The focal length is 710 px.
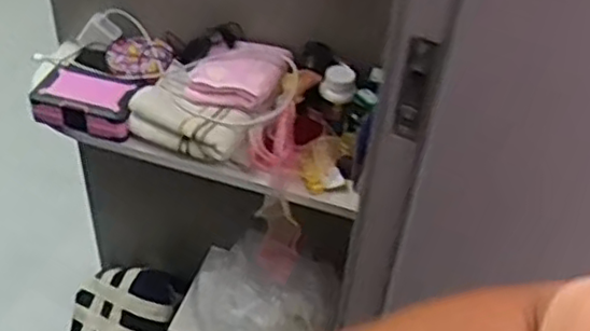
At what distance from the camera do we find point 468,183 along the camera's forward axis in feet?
2.49

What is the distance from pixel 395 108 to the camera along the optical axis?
28.14 inches

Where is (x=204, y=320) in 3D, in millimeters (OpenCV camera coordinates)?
(-158, 269, 1236)

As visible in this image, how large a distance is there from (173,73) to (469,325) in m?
0.75

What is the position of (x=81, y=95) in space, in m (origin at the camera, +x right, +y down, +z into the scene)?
(-0.302, -0.099, 0.992)

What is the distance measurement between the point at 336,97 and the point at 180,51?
0.24 meters

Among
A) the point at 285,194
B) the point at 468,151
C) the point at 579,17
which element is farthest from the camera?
the point at 285,194

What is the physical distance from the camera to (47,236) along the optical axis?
203.1cm

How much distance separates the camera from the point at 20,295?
203.6cm

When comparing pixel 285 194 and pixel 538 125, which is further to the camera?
pixel 285 194

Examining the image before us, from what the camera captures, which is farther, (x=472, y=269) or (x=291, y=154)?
(x=291, y=154)

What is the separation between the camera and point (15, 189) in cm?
199.0

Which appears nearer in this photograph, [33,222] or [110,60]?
[110,60]

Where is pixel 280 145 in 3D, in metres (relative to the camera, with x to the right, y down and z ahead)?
(-0.020, -0.028, 0.962)

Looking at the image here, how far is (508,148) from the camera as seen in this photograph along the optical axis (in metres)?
0.70

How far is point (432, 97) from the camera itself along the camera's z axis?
686 millimetres

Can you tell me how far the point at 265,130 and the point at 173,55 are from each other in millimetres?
200

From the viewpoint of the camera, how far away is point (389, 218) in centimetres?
83.2

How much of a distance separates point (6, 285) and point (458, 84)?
1751mm

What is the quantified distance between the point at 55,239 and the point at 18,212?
0.13 meters

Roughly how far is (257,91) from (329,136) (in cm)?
11.6

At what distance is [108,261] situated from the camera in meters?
1.54

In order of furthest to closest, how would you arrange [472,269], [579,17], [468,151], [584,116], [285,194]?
1. [285,194]
2. [472,269]
3. [468,151]
4. [584,116]
5. [579,17]
